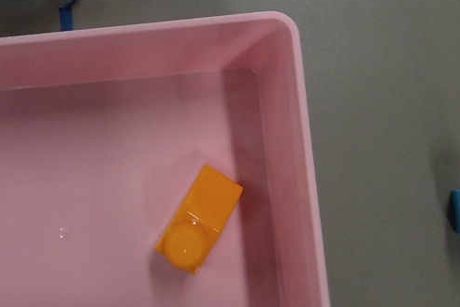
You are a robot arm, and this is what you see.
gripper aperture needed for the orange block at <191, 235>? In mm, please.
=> About 31 millimetres across.
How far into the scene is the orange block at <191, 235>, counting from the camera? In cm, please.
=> 25.7 centimetres from the camera.
